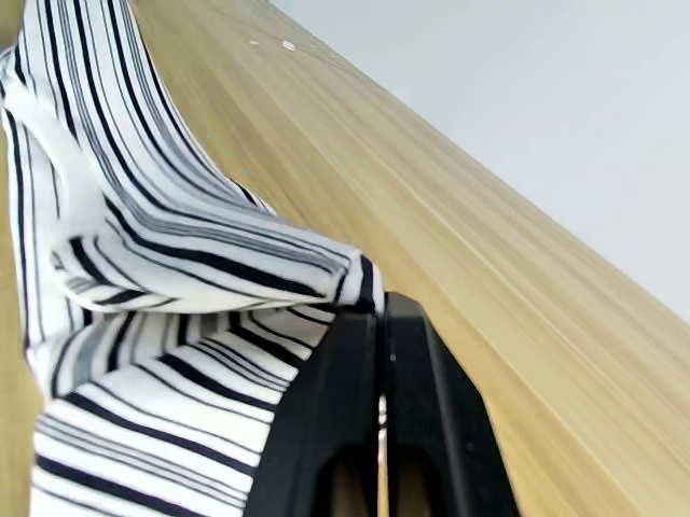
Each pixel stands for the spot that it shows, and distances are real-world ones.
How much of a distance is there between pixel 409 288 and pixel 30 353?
0.235m

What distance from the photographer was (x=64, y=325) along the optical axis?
0.506 ft

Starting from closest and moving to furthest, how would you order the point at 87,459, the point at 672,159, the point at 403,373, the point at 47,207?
1. the point at 403,373
2. the point at 87,459
3. the point at 47,207
4. the point at 672,159

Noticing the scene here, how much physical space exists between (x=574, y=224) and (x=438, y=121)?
1.114ft

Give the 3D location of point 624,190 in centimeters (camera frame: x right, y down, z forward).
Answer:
(44.9, -14.4, 53.6)

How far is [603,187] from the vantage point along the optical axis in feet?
1.823

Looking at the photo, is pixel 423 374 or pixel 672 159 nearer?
pixel 423 374

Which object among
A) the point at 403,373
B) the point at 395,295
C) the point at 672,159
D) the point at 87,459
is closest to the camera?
the point at 403,373

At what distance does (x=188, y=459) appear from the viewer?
13.5 centimetres

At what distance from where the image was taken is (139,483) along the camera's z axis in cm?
12.6

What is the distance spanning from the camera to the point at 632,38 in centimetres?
49.0

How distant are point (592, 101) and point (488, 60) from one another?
7.83 inches

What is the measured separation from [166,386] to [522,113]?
71.1 centimetres

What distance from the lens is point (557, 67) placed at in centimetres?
55.9

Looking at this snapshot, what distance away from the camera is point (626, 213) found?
54.1cm

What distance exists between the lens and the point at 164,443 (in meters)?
0.136

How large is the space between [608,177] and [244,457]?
67.3 cm

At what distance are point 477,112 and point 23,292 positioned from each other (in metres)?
0.731

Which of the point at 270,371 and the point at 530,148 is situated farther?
the point at 530,148

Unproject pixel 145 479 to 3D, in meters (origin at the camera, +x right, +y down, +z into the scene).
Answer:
(-0.080, 0.079, 0.127)

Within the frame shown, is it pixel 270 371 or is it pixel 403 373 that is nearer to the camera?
pixel 403 373

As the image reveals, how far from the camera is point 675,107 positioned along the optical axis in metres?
0.479

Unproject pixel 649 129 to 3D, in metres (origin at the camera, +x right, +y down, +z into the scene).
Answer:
(0.465, -0.231, 0.504)
